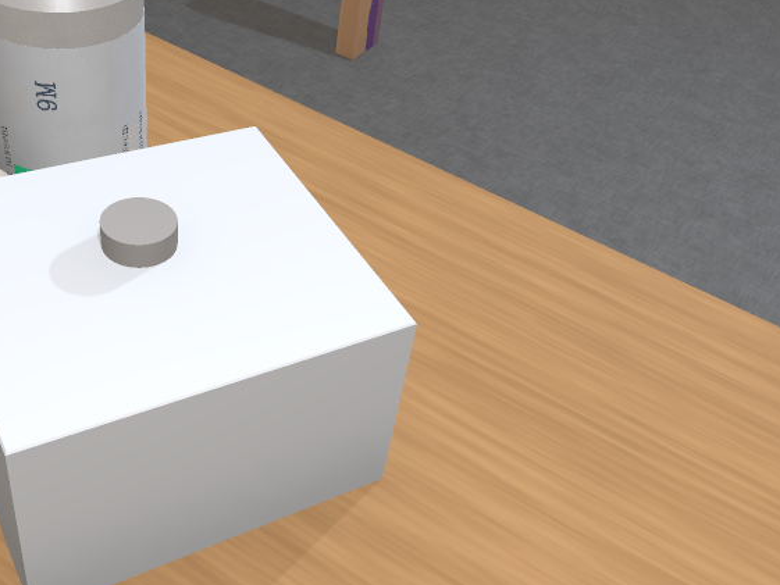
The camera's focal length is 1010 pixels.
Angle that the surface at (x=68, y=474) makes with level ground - 90°
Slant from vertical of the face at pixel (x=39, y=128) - 0°
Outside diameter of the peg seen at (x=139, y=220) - 21 mm
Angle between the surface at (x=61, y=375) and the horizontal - 0°
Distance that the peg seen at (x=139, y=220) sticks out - 8 mm
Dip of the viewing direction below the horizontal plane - 41°
